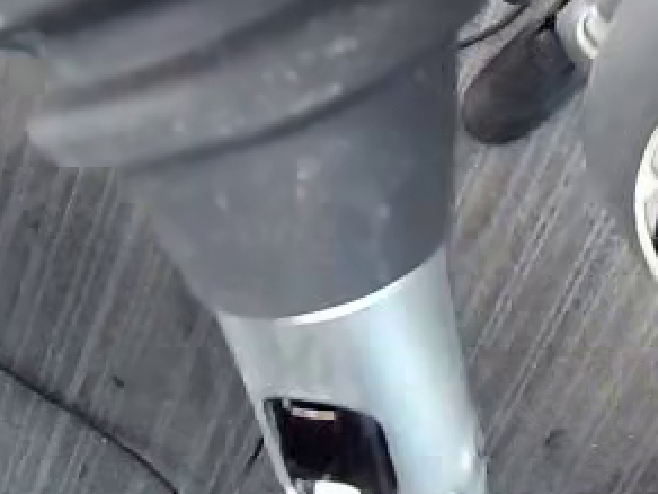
**Question:** Camera distance of the spot at pixel (451, 368)?
A) 15 cm
B) 2 cm
C) 4 cm
D) 7 cm
**Answer:** D)

**Question:** is the camera less than 2.1 cm away from the spot at pixel (420, 46)
A) No
B) Yes
**Answer:** A)

**Question:** Who is nearer to the camera, the spot at pixel (582, 447) or the spot at pixel (481, 488)?
A) the spot at pixel (582, 447)
B) the spot at pixel (481, 488)
**Answer:** B)

**Question:** Looking at this photo, would you say the spot at pixel (573, 73) is nearer to the camera than the spot at pixel (242, 422)?
A) Yes
B) No
**Answer:** A)

**Question:** What's the camera depth reading for the spot at pixel (530, 481)?
A) 134 cm
B) 67 cm
**Answer:** B)

